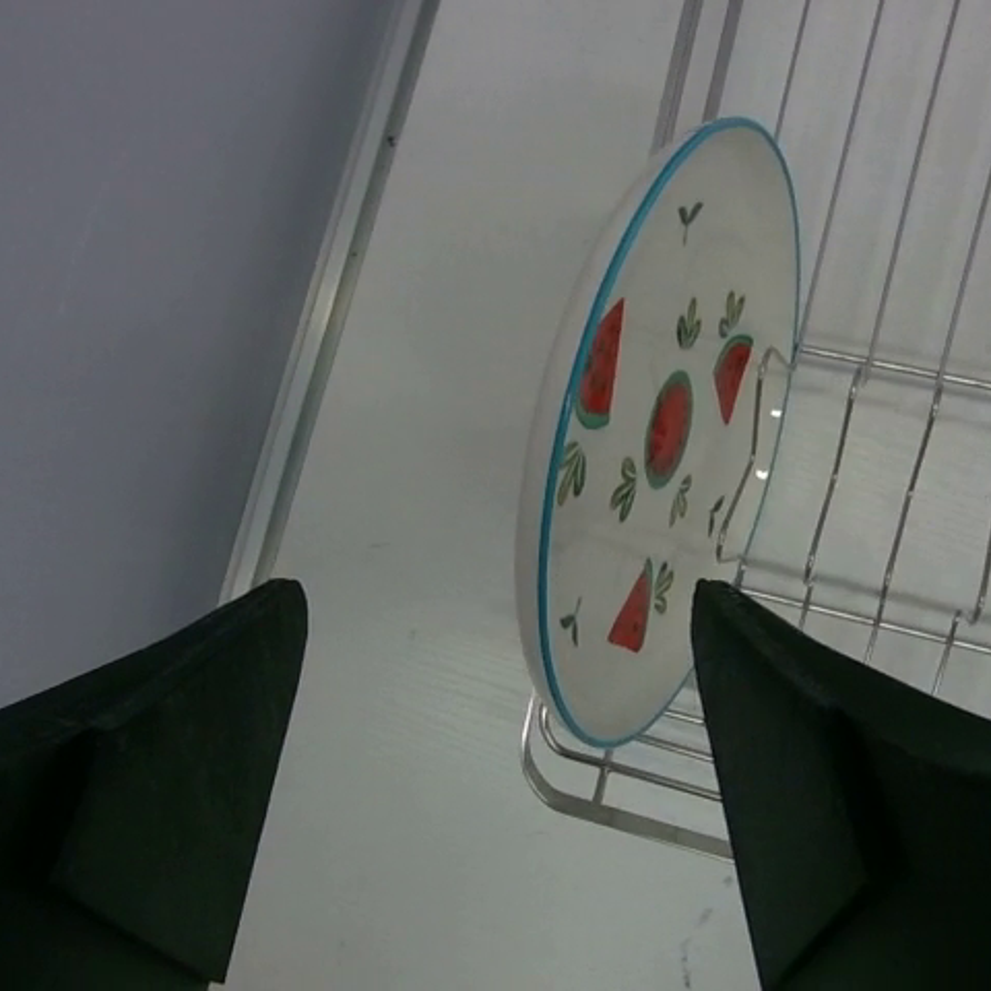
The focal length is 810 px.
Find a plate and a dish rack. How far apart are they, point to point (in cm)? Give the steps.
Plate: pixel (643, 444), depth ~ 25.8 cm
Dish rack: pixel (969, 521), depth ~ 35.7 cm
Difference across the image ~ 16.2 cm
Depth difference = 35.7 - 25.8 = 9.9 cm
Total distance = sqrt(difference across the image**2 + depth difference**2) = sqrt(16.2**2 + 9.9**2) = 19.0 cm
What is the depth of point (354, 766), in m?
0.417
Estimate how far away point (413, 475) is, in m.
0.405
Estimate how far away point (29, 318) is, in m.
0.290
